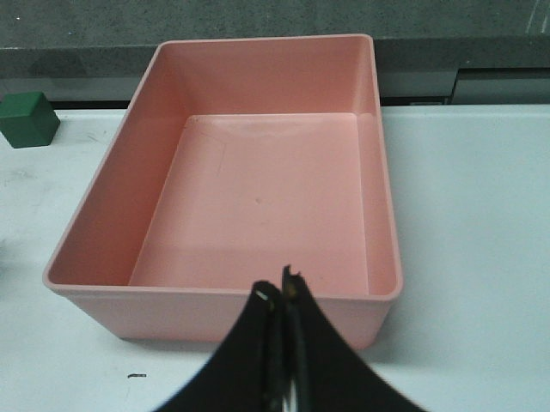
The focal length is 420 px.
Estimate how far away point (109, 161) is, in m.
0.366
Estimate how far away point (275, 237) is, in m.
0.412
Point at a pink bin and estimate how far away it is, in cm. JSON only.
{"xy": [243, 169], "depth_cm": 47.9}
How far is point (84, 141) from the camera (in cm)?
54.3
